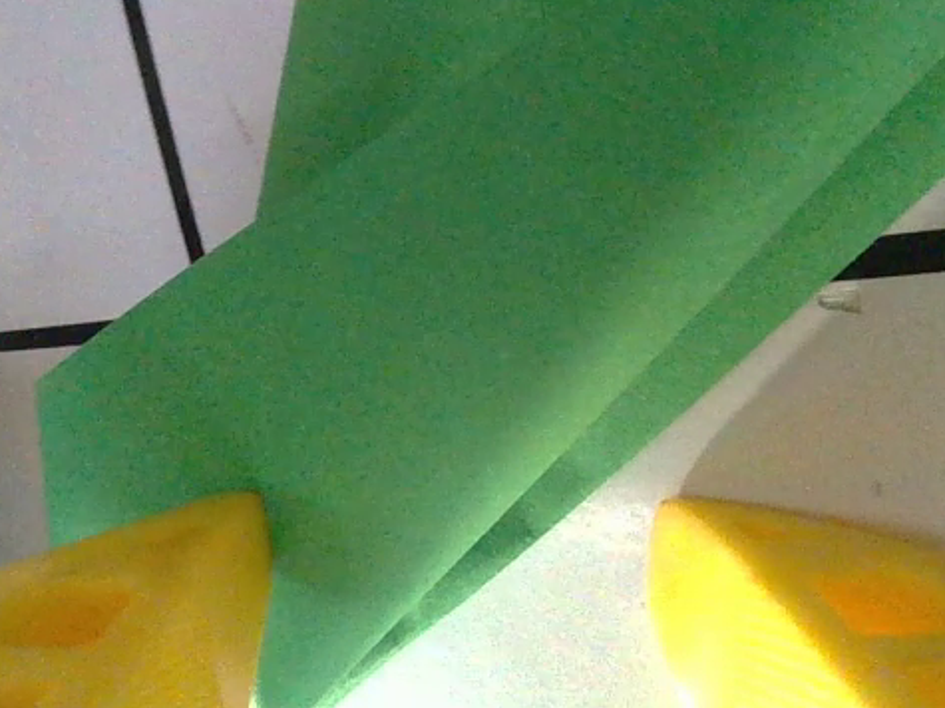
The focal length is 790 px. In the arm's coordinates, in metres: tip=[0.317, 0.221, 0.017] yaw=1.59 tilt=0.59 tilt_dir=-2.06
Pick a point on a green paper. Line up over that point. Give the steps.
Green paper: pixel (388, 356)
Going straight down, the gripper lands at: (464, 531)
Offset right in the image ≈ -0.006 m
Offset up in the image ≈ 0.023 m
Image right, in the arm's axes = (cos(yaw), sin(yaw)) = (cos(1.59), sin(1.59)) = (-0.019, 1.000)
Image up, in the arm's axes = (-sin(yaw), cos(yaw)) = (-1.000, -0.019)
Move = offset right × image right + offset up × image up = -0.006 × (-0.019, 1.000) + 0.023 × (-1.000, -0.019) = (-0.023, -0.006) m
Target = tip + move = (0.317, 0.221) + (-0.023, -0.006) = (0.294, 0.215) m
Length of the move = √((-0.023)² + (-0.006)²) = 0.024 m
Lined up before the move (within 0.02 m)? 0.024 ≥ 0.02, so no
